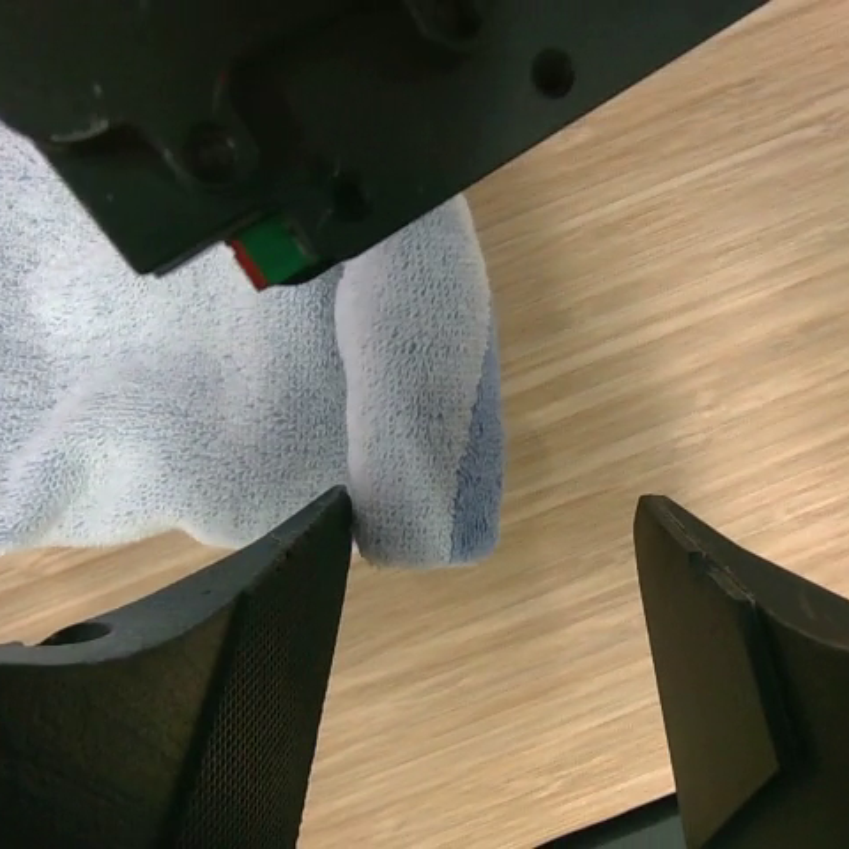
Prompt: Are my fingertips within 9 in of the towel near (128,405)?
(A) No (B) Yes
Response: B

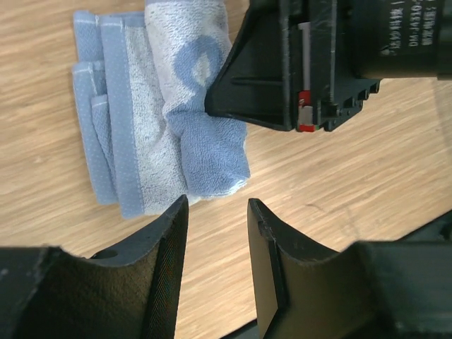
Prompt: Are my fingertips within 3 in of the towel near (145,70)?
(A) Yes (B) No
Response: B

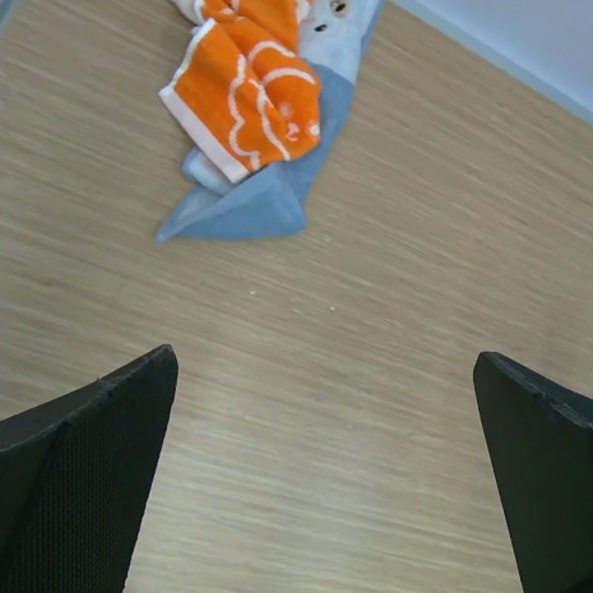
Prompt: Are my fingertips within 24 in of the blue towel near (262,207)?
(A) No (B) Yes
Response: B

